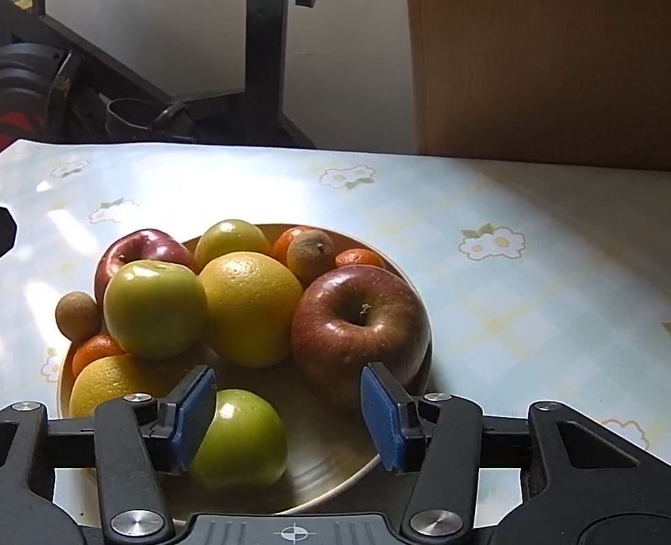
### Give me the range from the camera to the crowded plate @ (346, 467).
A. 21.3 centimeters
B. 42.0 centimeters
A.

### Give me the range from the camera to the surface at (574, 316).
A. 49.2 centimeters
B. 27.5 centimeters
B.

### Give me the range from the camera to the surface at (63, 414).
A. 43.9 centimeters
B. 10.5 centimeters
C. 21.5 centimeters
C.

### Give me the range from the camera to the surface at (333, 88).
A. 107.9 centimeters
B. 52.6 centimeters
A.

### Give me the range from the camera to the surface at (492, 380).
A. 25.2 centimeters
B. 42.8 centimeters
A.

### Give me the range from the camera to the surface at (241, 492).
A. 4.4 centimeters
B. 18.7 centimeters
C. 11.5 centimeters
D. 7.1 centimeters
B.

